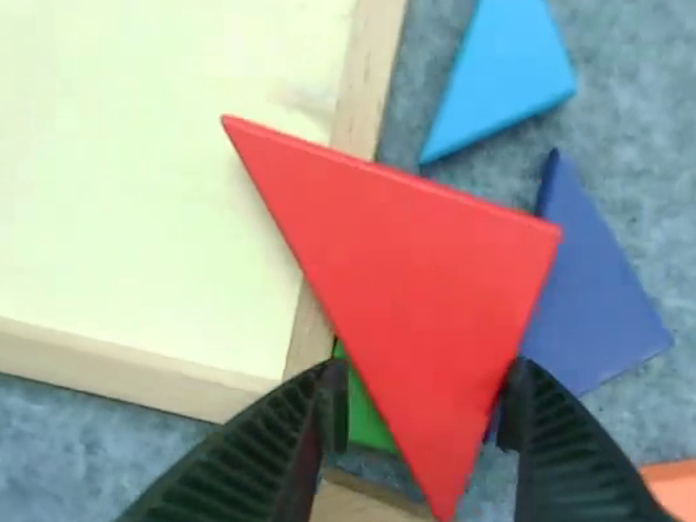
* **distance between the point at (650,342) and the light blue triangle near (507,61):** 7 centimeters
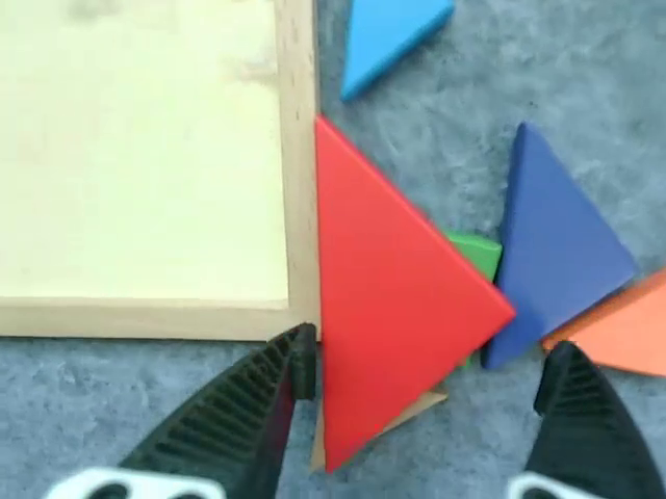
* **distance between the red triangle near (384,301) and the point at (621,405):** 6 centimeters
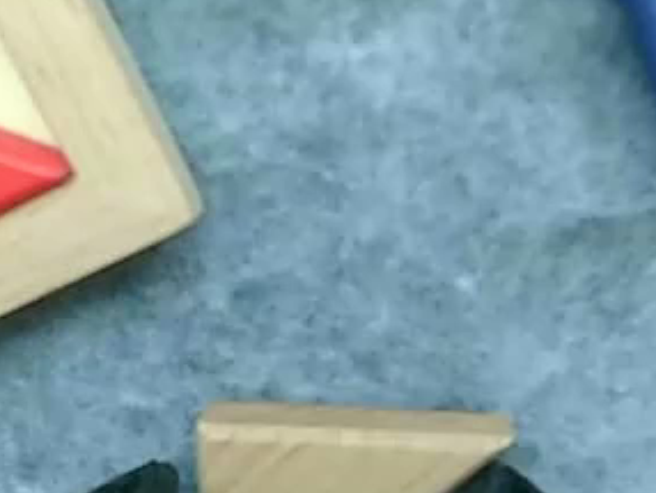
* **distance between the point at (388,420) and the point at (214,129):** 4 centimeters
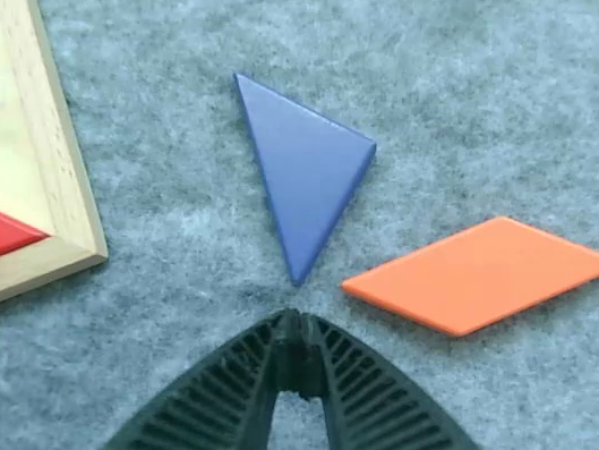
* **distance between the grey carpet near (523,68) and the dark blue triangle near (302,170):** 7 centimeters
